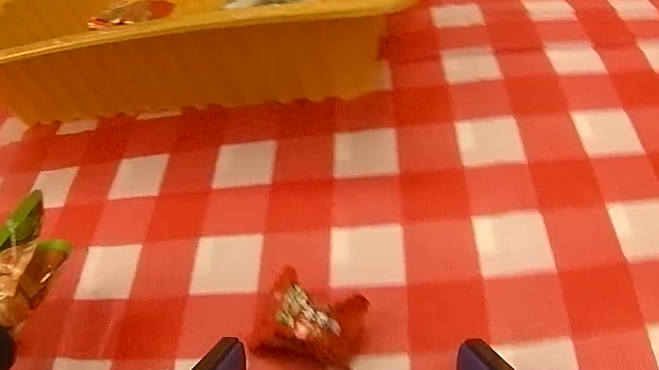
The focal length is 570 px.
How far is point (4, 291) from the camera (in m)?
0.169
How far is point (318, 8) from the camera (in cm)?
21.2
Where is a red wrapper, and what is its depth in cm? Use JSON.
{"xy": [298, 327], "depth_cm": 17.9}
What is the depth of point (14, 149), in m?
0.300
